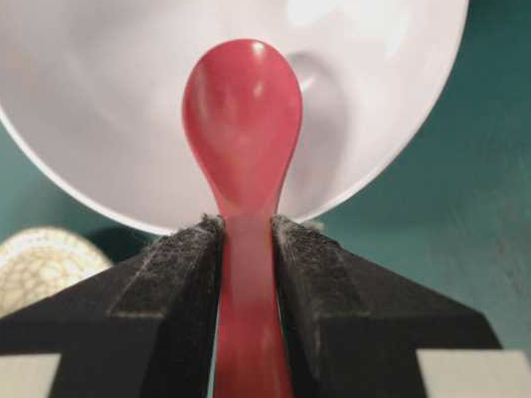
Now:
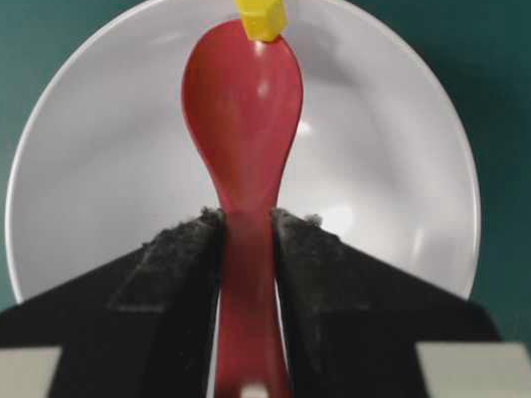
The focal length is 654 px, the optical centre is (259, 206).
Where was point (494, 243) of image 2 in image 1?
[480, 42]
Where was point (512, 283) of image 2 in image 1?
[493, 85]
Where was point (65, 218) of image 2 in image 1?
out of view
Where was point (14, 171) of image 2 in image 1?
out of view
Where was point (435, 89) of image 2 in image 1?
out of view
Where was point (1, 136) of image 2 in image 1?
out of view
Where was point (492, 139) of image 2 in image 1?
out of view
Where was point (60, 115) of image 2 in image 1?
out of view
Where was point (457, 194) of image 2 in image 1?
out of view
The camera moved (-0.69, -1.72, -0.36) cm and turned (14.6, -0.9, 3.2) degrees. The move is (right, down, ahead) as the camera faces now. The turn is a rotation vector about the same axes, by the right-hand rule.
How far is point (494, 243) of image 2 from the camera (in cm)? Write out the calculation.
In image 1: (480, 42)
Lens distortion: small
Without the rotation = (480, 42) rotated by (-14.6, 0.9, -3.2) degrees = (480, 200)
Disparity in y = 200 - 243 = -43 px
Pixels from centre = 200 - 206 = -6 px
Depth = (focal length · move down - pixels from centre · move ahead) / disparity = (654 · (-1.72) - (-6) · (-0.36)) / (-43) = (-1124.88 - 2.16) / (-43) = -1127.04 / (-43) = 26.2 cm
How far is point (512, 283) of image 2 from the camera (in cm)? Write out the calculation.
In image 1: (493, 85)
Lens distortion: small
Without the rotation = (493, 85) rotated by (-14.6, 0.9, -3.2) degrees = (498, 240)
Disparity in y = 240 - 283 = -43 px
Pixels from centre = 240 - 206 = 34 px
Depth = (focal length · move down - pixels from centre · move ahead) / disparity = (654 · (-1.72) - 34 · (-0.36)) / (-43) = (-1124.88 - (-12.24)) / (-43) = -1112.64 / (-43) = 25.9 cm
